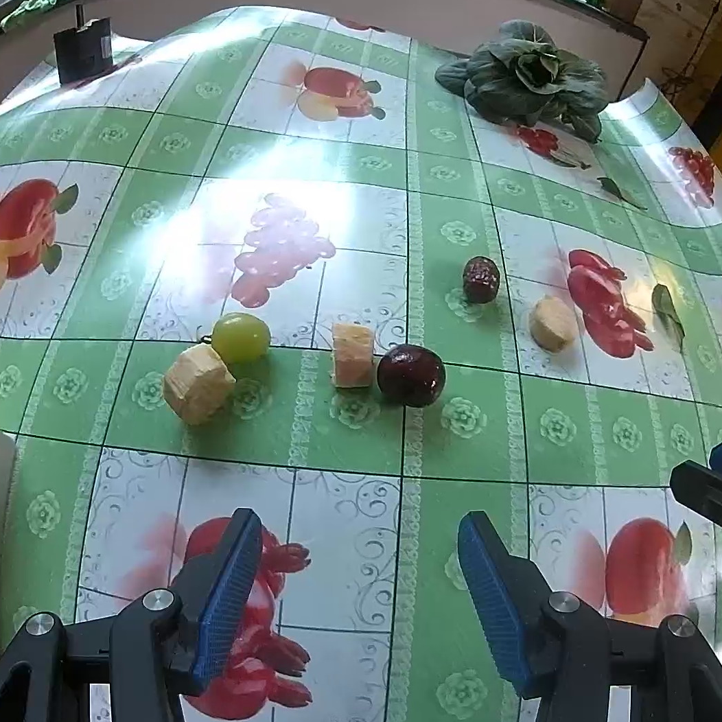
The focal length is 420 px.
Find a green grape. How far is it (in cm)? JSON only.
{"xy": [239, 338], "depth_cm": 18.2}
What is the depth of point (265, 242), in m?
0.228
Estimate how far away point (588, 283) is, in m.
0.245
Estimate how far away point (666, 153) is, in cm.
31.0
